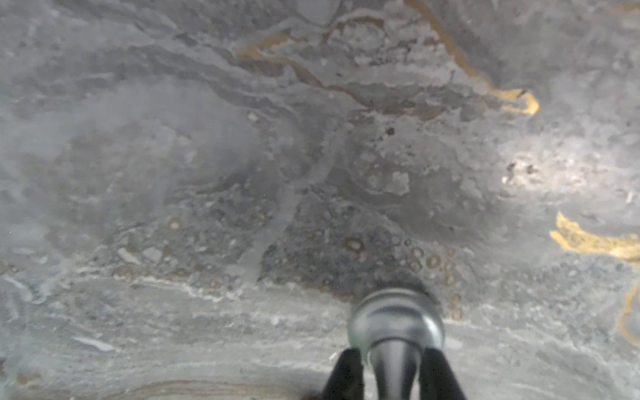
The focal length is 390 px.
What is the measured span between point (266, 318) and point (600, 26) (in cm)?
10.7

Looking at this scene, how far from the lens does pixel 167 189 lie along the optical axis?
10.3cm

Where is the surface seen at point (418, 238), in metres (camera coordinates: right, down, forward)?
(0.025, 0.009, 0.096)

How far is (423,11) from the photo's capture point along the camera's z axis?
0.069 m

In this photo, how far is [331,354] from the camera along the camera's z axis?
0.405 ft

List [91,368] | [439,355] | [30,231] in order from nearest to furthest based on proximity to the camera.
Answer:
1. [439,355]
2. [30,231]
3. [91,368]

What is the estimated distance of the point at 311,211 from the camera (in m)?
0.099

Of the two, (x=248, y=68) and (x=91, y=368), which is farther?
(x=91, y=368)

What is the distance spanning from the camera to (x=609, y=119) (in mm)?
71

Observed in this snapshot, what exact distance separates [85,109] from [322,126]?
5.3 centimetres

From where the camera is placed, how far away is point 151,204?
10.7 centimetres

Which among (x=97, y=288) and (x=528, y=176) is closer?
(x=528, y=176)

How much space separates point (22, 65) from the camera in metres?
0.094

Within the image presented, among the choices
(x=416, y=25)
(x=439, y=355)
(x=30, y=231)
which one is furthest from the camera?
(x=30, y=231)

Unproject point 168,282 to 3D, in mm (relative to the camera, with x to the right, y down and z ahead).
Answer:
(-40, 20, 120)

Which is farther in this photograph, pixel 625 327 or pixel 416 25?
pixel 625 327

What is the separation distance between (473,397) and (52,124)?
13.2cm

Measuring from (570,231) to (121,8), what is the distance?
10.8cm

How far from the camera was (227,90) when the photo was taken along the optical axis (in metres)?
0.087

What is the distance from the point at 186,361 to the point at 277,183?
7.0 cm

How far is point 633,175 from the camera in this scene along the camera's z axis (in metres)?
0.076

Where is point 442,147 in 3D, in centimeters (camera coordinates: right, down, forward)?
(2.7, -1.1, 8.3)
